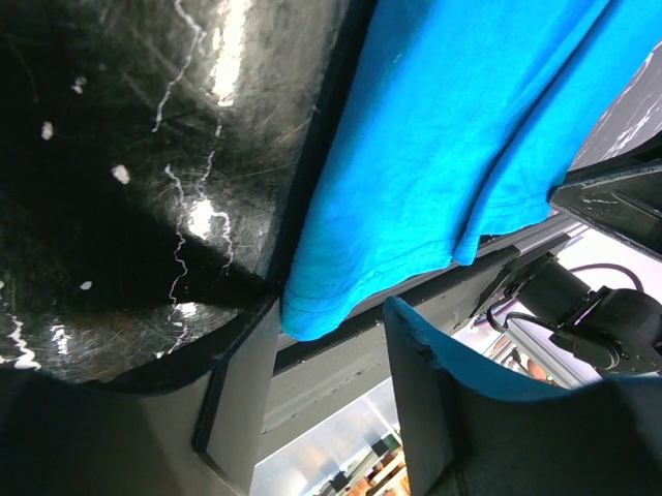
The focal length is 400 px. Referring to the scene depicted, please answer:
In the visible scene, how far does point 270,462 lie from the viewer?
31.2 cm

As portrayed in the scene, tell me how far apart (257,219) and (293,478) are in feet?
1.326

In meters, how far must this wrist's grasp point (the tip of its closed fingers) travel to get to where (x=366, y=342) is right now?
0.122

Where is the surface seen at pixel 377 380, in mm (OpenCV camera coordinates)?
(39, 113, 353)

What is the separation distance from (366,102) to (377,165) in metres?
0.024

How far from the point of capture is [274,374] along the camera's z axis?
19.9 cm

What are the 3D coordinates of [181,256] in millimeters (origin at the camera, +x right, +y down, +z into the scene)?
(-40, 1, 105)

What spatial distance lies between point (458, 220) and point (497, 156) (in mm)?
34

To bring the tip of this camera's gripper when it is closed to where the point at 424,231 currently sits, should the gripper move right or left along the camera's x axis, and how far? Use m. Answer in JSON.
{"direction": "right", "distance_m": 0.042}

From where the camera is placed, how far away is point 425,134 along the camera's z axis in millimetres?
127

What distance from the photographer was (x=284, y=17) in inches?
3.11

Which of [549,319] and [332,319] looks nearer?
[332,319]

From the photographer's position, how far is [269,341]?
0.137 meters

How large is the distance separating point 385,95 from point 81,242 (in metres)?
0.075

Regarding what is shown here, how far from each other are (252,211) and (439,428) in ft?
0.235

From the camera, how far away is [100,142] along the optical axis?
0.238ft

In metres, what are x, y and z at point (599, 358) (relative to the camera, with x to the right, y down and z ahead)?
(0.262, 0.105, 0.392)

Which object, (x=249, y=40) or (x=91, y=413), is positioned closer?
(x=91, y=413)

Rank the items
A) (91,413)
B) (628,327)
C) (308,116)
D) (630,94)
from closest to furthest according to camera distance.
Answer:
1. (91,413)
2. (308,116)
3. (630,94)
4. (628,327)

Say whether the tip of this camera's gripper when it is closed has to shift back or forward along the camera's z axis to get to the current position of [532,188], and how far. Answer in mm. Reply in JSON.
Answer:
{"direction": "forward", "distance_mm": 89}

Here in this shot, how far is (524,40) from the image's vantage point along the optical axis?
0.409 feet

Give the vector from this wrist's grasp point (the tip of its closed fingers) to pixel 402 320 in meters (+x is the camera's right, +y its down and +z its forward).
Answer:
(0.022, 0.000, -0.036)

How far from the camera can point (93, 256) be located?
8.8cm

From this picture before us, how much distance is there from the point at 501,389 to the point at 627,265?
2.438ft

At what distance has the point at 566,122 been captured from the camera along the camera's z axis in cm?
21.2

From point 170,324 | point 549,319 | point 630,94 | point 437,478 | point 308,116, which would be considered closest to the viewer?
point 437,478

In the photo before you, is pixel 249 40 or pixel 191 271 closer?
pixel 249 40
